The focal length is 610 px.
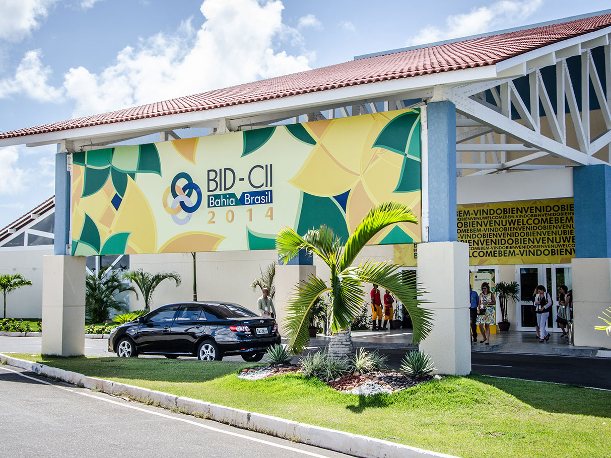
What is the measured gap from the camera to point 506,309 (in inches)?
883

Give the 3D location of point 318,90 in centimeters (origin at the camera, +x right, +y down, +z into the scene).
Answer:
(24, -267, 1187)

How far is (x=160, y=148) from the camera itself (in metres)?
14.5

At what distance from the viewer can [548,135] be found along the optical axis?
2211cm

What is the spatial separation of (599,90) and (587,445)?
13860 mm

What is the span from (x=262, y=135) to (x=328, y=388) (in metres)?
5.87

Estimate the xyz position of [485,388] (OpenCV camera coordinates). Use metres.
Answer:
(2.68, 2.37, 9.13)

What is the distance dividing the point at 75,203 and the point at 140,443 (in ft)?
32.5

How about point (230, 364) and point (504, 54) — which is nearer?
point (504, 54)

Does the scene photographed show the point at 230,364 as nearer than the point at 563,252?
Yes

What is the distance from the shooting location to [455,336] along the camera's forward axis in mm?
10349

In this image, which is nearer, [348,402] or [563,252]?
[348,402]

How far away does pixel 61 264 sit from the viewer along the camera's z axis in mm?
15300

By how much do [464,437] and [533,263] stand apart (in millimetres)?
15501

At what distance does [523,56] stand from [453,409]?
255 inches

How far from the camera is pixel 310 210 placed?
40.7ft

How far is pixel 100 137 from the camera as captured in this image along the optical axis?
15.4 m

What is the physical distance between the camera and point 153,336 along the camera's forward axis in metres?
15.0

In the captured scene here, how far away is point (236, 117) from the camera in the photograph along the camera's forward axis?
44.2ft

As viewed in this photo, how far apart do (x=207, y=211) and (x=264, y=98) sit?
2925 mm

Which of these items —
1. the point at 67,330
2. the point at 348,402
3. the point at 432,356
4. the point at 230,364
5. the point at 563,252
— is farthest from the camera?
the point at 563,252

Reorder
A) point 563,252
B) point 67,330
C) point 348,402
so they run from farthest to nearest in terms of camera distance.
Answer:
point 563,252
point 67,330
point 348,402

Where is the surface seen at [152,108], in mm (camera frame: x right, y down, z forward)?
(-3920, -3085, 15757)
